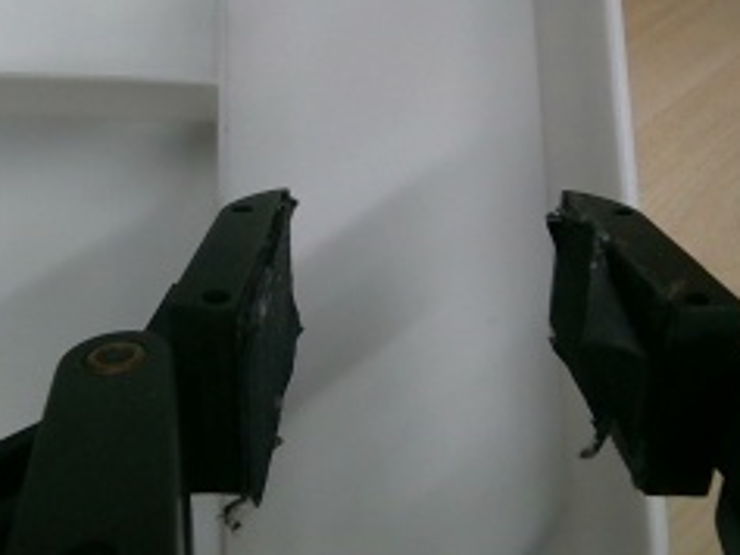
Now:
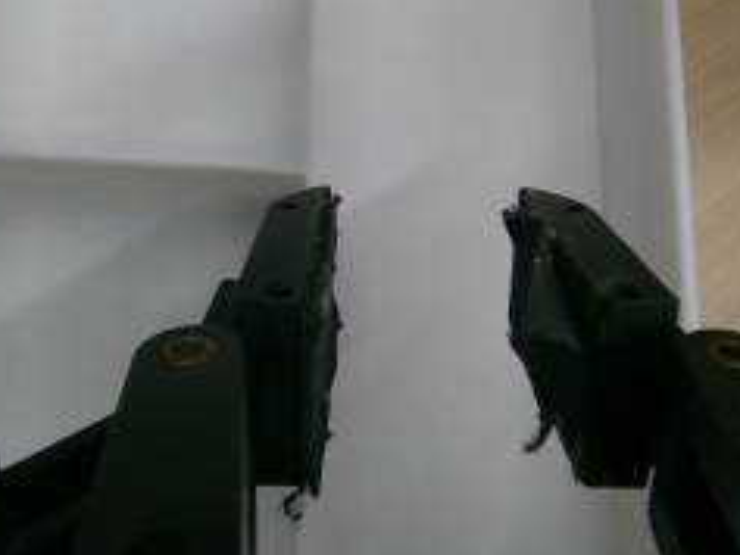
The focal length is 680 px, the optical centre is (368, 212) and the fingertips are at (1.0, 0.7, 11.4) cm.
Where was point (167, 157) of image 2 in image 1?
[74, 78]
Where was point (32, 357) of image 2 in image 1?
out of view
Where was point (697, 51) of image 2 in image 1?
out of view
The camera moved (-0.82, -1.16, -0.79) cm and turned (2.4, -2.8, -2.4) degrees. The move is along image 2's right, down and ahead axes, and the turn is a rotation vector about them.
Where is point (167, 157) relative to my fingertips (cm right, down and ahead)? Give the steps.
Match in image 1: (74, 78)
Lens distortion: small
Without the rotation = (74, 78) rotated by (-2.4, 2.8, 2.4) degrees = (120, 99)
Disparity in y = 99 - 157 = -58 px
Pixels from centre = 99 - 212 = -113 px
Depth = (focal length · move down - pixels from centre · move ahead) / disparity = (680 · (-1.16) - (-113) · (-0.79)) / (-58) = (-788.8 - 89.27) / (-58) = -878.07 / (-58) = 15.1 cm
Right of the camera = (x - centre x) · depth / focal length = (167 - 368) · 15.1 / 680 = -4.5 cm
Down from the camera = (y - centre y) · depth / focal length = (157 - 212) · 15.1 / 680 = -1.2 cm
Offset = (right, down, depth) - fingertips = (-4.5, -1.2, 15.1) - (1.0, 0.7, 11.4) = (-5.5, -1.9, 3.7) cm
Would the fingertips close on that exact spot? no
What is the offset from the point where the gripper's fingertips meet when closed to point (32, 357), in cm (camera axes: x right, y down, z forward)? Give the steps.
Match in image 1: out of view, so can't triangulate
Depth ≈ 14.2 cm
Right of the camera = (x - centre x) · depth / focal length = (32 - 368) · 14.2 / 680 = -7.0 cm
Down from the camera = (y - centre y) · depth / focal length = (357 - 212) · 14.2 / 680 = 3.0 cm
Offset = (right, down, depth) - fingertips = (-7.0, 3.0, 14.2) - (1.0, 0.7, 11.4) = (-8.0, 2.3, 2.8) cm
Would the fingertips close on that exact spot? no
